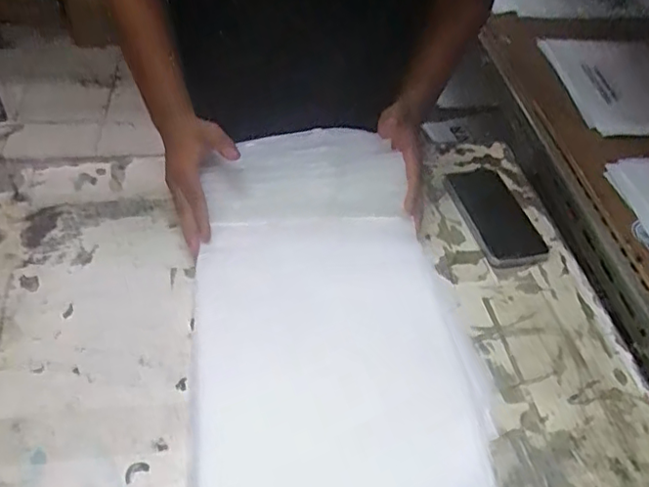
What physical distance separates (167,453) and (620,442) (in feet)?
1.387

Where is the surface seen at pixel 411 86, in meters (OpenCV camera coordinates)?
(0.105, -0.190, 0.731)

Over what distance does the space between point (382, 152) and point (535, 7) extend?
539 millimetres

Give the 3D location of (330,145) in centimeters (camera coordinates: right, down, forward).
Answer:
(0.8, -11.9, 73.0)

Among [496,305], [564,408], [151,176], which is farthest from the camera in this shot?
[151,176]

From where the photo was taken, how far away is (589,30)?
39.72 inches

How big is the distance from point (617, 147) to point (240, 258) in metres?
0.521

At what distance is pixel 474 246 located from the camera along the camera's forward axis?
733 millimetres

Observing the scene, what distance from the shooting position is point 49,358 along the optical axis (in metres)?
0.581

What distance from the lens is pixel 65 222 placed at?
69.3cm

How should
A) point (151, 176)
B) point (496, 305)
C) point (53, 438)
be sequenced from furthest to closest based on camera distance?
point (151, 176) > point (496, 305) > point (53, 438)

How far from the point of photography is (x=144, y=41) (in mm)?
455

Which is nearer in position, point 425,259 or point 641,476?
point 641,476

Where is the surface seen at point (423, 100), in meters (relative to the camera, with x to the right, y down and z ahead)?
(0.127, -0.183, 0.771)

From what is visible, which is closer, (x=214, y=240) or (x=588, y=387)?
(x=588, y=387)

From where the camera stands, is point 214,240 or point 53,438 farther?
point 214,240

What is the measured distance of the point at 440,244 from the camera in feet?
2.395

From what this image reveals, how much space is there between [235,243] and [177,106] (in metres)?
0.160

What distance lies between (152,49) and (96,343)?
300 mm

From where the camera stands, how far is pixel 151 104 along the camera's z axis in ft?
2.095

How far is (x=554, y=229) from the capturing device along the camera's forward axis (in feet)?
2.459

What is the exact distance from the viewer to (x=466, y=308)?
0.666 metres

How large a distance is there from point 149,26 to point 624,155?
632 millimetres
